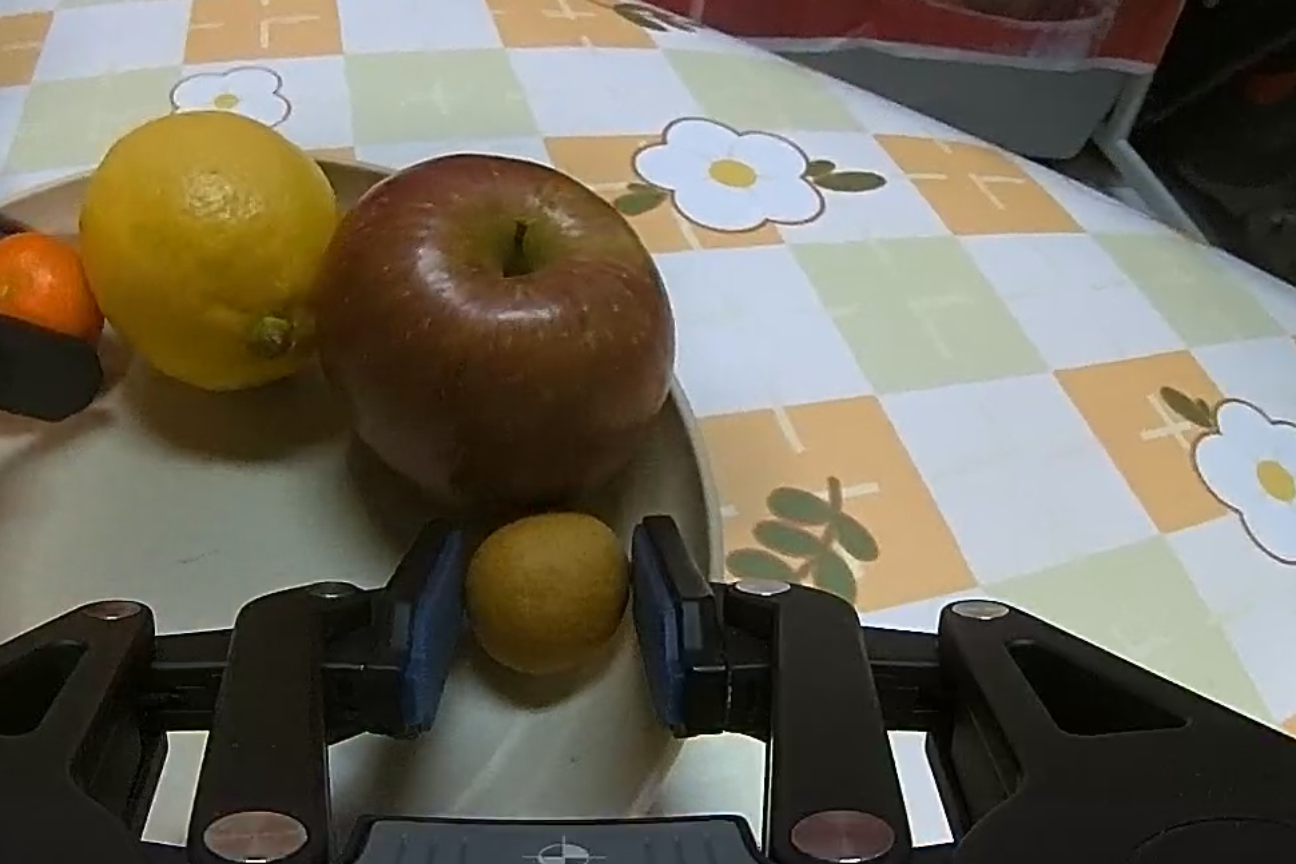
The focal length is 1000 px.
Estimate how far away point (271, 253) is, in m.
0.18
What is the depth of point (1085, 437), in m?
0.22
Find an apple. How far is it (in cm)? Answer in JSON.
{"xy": [501, 323], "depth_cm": 15.4}
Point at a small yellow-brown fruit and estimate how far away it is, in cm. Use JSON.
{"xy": [548, 590], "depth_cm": 14.2}
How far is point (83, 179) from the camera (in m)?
0.22
